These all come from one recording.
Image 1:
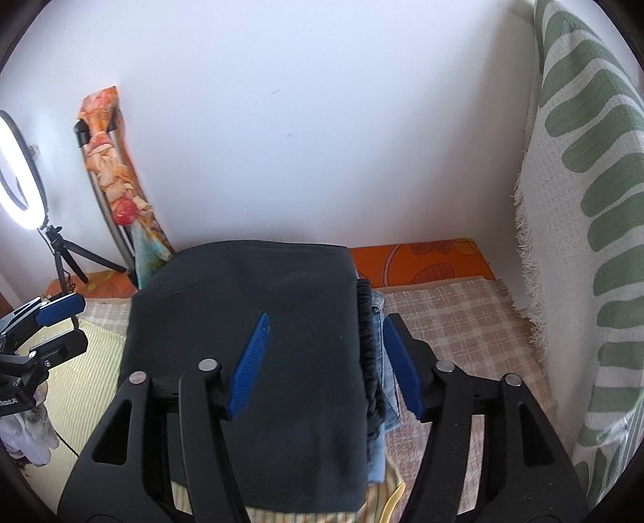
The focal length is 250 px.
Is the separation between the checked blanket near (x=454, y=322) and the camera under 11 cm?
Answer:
nope
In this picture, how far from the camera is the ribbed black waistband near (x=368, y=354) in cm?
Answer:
15.0 cm
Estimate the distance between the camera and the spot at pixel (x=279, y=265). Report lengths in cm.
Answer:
23.9 cm
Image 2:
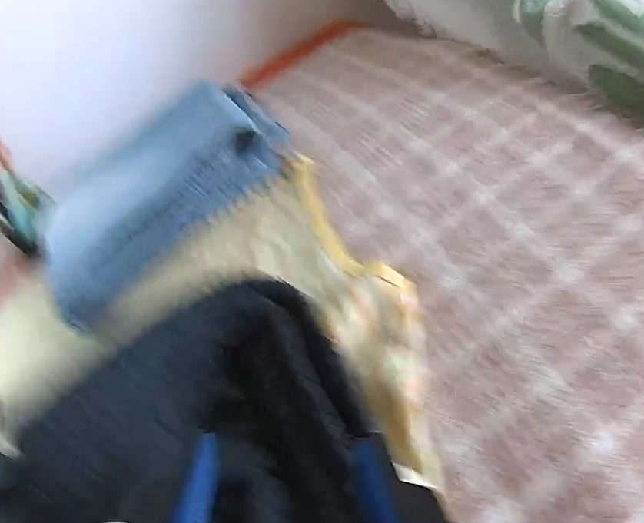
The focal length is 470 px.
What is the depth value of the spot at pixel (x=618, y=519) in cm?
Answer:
14.8 cm
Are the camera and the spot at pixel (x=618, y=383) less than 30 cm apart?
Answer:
yep
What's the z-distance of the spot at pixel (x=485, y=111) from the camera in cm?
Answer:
35.4 cm
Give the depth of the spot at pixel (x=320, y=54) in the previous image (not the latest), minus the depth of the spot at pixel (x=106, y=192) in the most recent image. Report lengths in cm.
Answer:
-24.9 cm
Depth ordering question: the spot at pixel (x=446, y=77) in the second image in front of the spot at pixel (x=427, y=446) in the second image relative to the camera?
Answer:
nope
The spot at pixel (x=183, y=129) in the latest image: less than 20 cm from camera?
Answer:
nope
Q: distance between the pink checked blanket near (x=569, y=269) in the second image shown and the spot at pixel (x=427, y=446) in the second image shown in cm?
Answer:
12.5 cm
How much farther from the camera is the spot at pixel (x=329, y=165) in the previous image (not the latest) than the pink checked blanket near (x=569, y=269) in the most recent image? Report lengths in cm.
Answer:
4.8 cm
